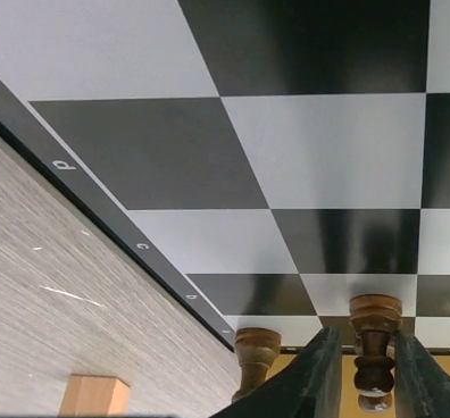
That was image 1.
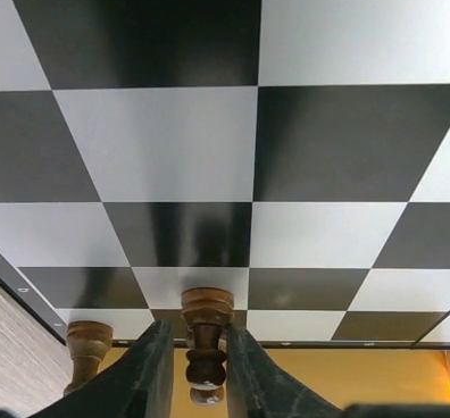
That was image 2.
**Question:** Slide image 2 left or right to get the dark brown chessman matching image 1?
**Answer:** right

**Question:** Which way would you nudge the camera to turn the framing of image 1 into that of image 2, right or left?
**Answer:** right

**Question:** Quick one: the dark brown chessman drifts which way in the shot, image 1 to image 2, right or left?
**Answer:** left

